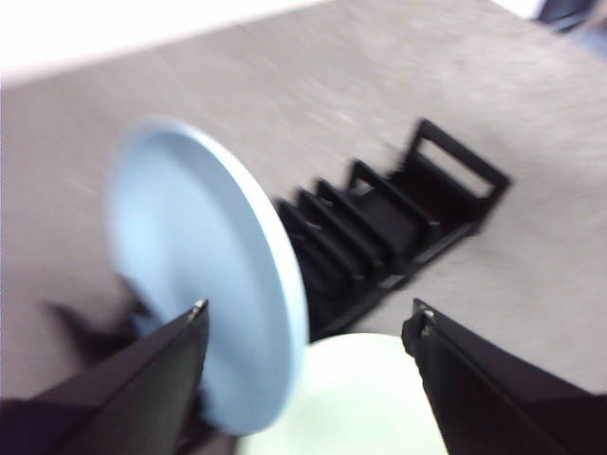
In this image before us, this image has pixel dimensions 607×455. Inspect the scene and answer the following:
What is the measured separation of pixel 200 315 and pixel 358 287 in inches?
9.60

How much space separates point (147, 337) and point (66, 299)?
32.7cm

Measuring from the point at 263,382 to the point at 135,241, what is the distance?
15.3cm

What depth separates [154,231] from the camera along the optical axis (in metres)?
0.330

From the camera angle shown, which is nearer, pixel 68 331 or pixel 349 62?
pixel 68 331

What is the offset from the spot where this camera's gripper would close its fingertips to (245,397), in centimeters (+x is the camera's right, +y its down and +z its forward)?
(-4.4, 8.6, 15.5)

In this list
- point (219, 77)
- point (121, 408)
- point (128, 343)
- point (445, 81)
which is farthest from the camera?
point (445, 81)

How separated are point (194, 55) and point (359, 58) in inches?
10.00

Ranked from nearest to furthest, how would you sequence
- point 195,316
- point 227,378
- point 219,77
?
point 195,316 < point 227,378 < point 219,77

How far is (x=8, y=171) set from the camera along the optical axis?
461 mm

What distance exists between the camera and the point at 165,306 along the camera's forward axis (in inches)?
13.32

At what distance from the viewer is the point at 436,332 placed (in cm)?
10.9

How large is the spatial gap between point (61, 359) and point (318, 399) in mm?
208

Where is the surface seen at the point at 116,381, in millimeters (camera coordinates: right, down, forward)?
(-38, 30, 85)

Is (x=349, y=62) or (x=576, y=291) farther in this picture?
(x=349, y=62)

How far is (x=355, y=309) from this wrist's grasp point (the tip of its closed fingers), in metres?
0.256

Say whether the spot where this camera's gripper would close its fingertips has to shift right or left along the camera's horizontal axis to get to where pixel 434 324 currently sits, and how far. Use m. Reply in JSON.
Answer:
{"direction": "right", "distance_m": 0.032}

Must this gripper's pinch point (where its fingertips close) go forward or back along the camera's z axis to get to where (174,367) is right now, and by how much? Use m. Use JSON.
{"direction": "back", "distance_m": 0.031}

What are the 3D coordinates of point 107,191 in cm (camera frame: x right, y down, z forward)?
(-21.6, -4.0, 46.1)

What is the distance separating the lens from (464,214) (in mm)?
470

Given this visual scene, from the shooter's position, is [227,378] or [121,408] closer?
[121,408]

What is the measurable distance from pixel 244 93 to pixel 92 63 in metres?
0.211

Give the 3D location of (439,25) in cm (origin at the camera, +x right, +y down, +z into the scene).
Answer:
(23.5, -37.1, 79.1)

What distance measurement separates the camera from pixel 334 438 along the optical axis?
33.3 centimetres

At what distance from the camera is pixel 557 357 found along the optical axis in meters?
0.396

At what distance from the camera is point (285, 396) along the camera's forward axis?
233 mm

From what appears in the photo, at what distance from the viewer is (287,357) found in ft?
0.740
